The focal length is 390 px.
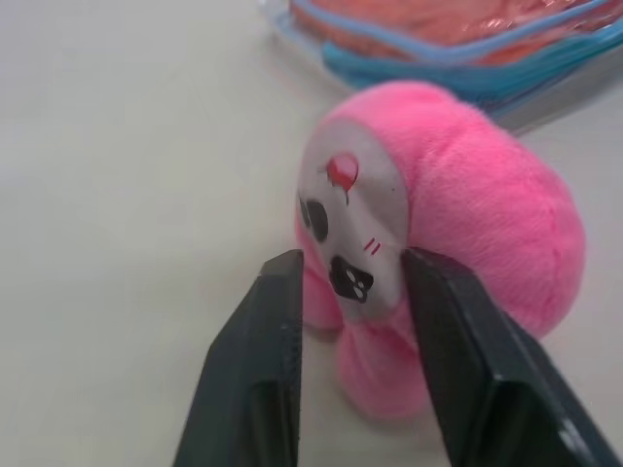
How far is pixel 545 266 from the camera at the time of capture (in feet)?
0.28

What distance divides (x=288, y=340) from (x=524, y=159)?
0.07m

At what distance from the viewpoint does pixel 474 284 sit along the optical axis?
7.9 centimetres

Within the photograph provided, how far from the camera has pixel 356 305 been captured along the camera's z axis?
105 millimetres

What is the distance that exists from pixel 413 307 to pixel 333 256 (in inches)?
1.03

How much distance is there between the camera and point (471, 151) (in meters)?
0.09

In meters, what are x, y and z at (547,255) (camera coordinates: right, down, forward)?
(0.054, 0.005, 0.086)

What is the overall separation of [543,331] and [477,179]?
4.0 cm

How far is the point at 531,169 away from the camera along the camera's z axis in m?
0.09

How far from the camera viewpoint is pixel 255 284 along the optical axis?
3.13 inches

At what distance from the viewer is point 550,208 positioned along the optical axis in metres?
0.09

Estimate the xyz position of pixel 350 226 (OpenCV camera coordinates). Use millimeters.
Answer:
(10, -2, 100)

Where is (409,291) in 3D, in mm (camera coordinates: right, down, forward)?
(25, 14, 97)

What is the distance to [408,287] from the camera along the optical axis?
0.10 metres

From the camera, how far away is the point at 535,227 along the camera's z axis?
0.284 feet

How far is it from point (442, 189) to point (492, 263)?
20 millimetres

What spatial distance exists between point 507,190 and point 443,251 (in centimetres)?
2.0
